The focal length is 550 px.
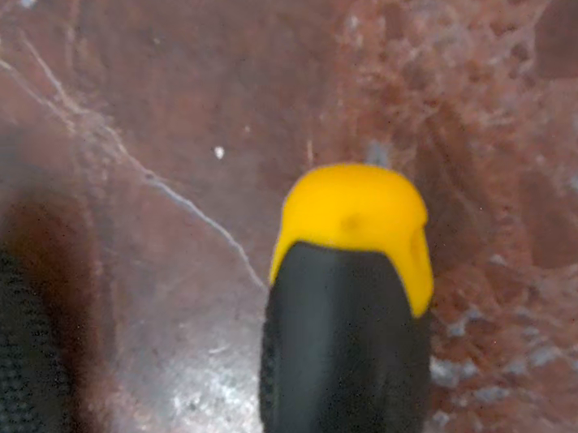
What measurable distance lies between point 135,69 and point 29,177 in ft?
0.093

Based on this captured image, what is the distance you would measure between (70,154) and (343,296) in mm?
60

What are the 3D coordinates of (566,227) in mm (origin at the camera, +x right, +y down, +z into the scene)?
(46, 2, 85)

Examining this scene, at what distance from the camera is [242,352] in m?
0.103

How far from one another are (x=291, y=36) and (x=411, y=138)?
24mm

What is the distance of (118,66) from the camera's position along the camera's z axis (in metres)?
0.098

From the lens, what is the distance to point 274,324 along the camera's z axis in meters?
0.076

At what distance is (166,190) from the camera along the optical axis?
100mm

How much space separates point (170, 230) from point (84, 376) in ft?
0.116

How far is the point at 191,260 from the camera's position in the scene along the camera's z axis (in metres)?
0.102

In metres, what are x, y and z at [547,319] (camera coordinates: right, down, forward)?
(0.045, 0.017, 0.089)

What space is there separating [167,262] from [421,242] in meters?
0.050

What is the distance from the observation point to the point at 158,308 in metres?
0.105

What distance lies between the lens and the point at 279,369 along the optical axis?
7.5 cm

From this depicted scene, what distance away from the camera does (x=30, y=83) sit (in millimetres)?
102

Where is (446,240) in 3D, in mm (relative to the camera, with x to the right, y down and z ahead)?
(27, 4, 90)

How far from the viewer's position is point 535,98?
0.273 feet
